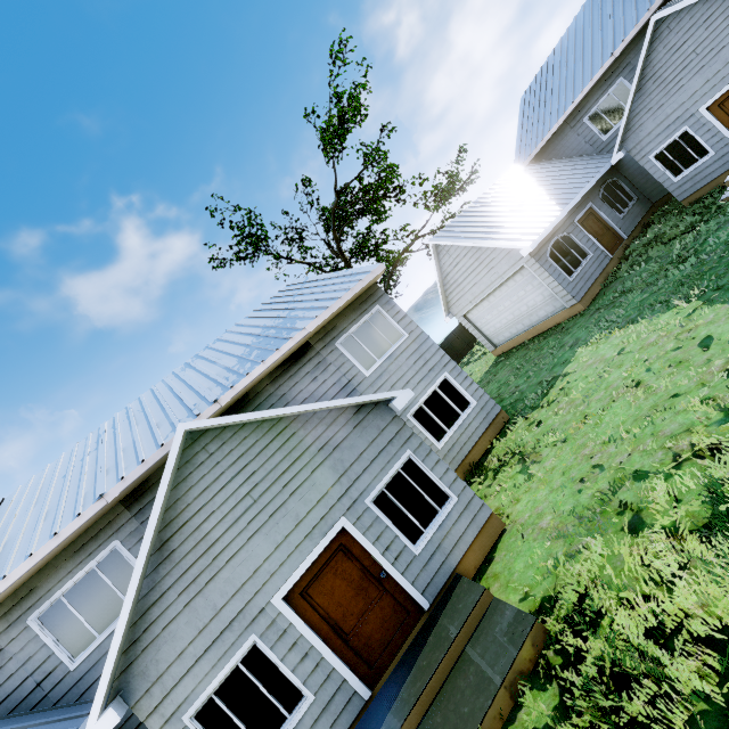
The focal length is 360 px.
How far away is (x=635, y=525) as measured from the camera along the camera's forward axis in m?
5.32

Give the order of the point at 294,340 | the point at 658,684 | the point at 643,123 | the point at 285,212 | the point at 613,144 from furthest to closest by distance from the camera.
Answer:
the point at 285,212 → the point at 613,144 → the point at 643,123 → the point at 294,340 → the point at 658,684

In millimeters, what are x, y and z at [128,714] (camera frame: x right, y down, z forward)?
(-4772, 7072, 7359)

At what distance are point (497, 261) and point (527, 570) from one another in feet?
41.3

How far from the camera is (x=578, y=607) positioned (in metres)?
5.01

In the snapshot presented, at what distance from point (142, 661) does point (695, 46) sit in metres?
20.6

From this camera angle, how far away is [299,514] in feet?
21.2

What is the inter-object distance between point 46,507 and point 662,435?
525 inches

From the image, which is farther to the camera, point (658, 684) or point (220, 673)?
point (220, 673)

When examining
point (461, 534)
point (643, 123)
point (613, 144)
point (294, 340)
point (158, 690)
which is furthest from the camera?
point (613, 144)

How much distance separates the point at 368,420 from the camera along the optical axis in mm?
7312

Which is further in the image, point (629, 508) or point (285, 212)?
point (285, 212)

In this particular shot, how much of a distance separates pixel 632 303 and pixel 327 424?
1036 centimetres

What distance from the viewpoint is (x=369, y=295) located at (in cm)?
1161

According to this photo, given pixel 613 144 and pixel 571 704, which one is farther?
pixel 613 144

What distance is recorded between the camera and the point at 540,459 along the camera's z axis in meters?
8.41

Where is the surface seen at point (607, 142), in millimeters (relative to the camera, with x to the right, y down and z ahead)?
(11248, -10247, 16859)

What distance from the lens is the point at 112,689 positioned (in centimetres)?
521

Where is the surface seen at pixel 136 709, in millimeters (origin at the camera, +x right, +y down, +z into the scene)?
(-3263, 4922, 5207)

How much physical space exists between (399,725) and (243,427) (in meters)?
5.03

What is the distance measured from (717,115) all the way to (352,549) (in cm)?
1736

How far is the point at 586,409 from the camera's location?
28.1ft

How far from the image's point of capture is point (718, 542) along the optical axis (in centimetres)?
415
